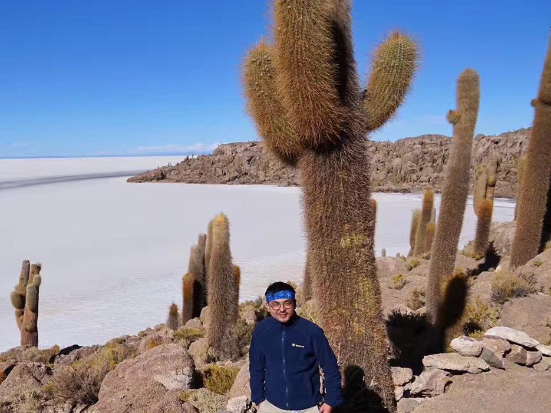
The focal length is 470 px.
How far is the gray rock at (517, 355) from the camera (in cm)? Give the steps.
Endpoints: (505, 355), (526, 362)
Physical span ≈ 27.6 cm
Span in the image = √((526 - 505)² + (362 - 355)²) = 22 px
Depth = focal length × physical span / span in the image = 470 × 27.6 / 22 = 589.6 cm
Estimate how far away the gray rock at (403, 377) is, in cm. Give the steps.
Endpoints: (391, 376), (413, 376)
Physical span ≈ 25.8 cm
Span in the image = 413 - 391 = 22 px
Depth = focal length × physical span / span in the image = 470 × 25.8 / 22 = 551.2 cm
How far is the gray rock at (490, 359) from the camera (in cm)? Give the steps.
Endpoints: (482, 349), (504, 368)
Physical span ≈ 36.3 cm
Span in the image = √((504 - 482)² + (368 - 349)²) = 29 px
Depth = focal length × physical span / span in the image = 470 × 36.3 / 29 = 588.3 cm
